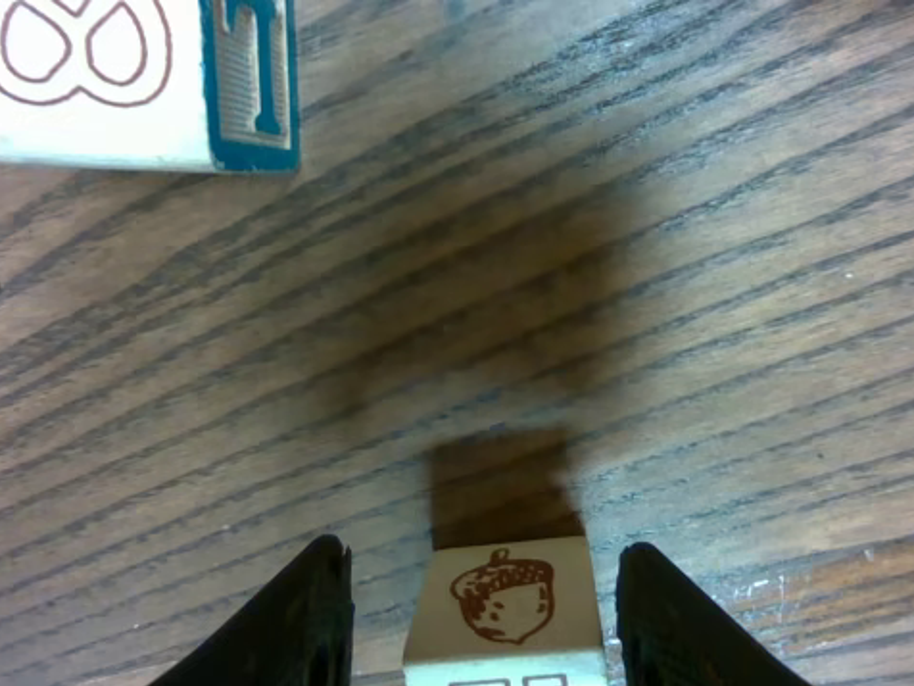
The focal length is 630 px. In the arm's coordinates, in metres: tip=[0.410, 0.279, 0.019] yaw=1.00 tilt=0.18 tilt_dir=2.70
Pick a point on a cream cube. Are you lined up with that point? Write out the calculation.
Cream cube: at (507, 635)
Where the gripper would land: (501, 496)
Error right in the image ≈ 0.001 m
Error up in the image ≈ -0.008 m
Image right, in the arm's axes = (cos(yaw), sin(yaw)) = (cos(1.00), sin(1.00)) = (0.540, 0.841)
Image up, in the arm's axes = (-sin(yaw), cos(yaw)) = (-0.841, 0.540)
Move = error right × image right + error up × image up = 0.001 × (0.540, 0.841) + (-0.008) × (-0.841, 0.540) = (0.007, -0.003) m
Goal = tip + move = (0.410, 0.279) + (0.007, -0.003) = (0.417, 0.276) m
Length of the move = √(0.007² + (-0.003)²) = 0.008 m
Lined up (within 0.02 m)? 0.008 < 0.02, so yes
